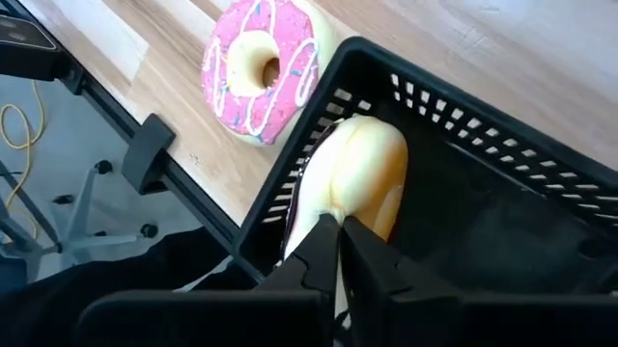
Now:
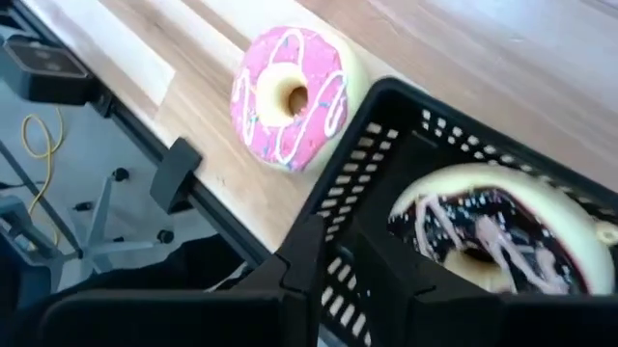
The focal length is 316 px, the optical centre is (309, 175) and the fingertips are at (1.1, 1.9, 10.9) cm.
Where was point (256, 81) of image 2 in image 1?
[227, 50]
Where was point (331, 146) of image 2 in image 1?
[299, 114]
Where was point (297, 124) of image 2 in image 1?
[268, 94]
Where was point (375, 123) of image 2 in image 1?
[344, 90]
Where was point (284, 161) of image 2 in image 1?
[254, 132]
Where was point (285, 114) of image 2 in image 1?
[257, 85]
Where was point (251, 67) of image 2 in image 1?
[222, 35]
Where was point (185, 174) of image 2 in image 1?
[158, 152]
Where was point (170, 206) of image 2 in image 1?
[142, 186]
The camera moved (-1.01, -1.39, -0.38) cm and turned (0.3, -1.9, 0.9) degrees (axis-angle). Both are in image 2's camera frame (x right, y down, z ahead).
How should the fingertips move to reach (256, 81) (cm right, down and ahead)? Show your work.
Match in image 1: (227, 50)
Lens distortion: small
With the camera's turn undone = (227, 50) rotated by (-0.3, 1.9, -0.9) degrees = (236, 54)
Disparity in y = 54 - 81 = -27 px
Pixels from centre = 54 - 175 = -121 px
Depth = (focal length * move down - pixels from centre * move ahead) / disparity = (316 * (-1.39) - (-121) * (-0.38)) / (-27) = (-439.24 - 45.98) / (-27) = -485.22 / (-27) = 18.0 cm
Right of the camera = (x - centre x) * depth / focal length = (256 - 309) * 18.0 / 316 = -3.0 cm
Down from the camera = (y - centre y) * depth / focal length = (81 - 175) * 18.0 / 316 = -5.4 cm
From the fingertips = (right, down, depth) - fingertips = (-3.0, -5.4, 18.0) - (1.1, 1.9, 10.9) = (-4.1, -7.3, 7.1) cm
Is that point where the fingertips would close? no
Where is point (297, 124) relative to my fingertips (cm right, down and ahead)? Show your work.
Match in image 1: (268, 94)
Lens distortion: small
With the camera's turn undone = (268, 94) rotated by (-0.3, 1.9, -0.9) degrees = (277, 97)
Disparity in y = 97 - 124 = -27 px
Pixels from centre = 97 - 175 = -78 px
Depth = (focal length * move down - pixels from centre * move ahead) / disparity = (316 * (-1.39) - (-78) * (-0.38)) / (-27) = (-439.24 - 29.64) / (-27) = -468.88 / (-27) = 17.4 cm
Right of the camera = (x - centre x) * depth / focal length = (297 - 309) * 17.4 / 316 = -0.7 cm
Down from the camera = (y - centre y) * depth / focal length = (124 - 175) * 17.4 / 316 = -2.8 cm
From the fingertips = (right, down, depth) - fingertips = (-0.7, -2.8, 17.4) - (1.1, 1.9, 10.9) = (-1.8, -4.7, 6.5) cm
Is that point where the fingertips would close? no
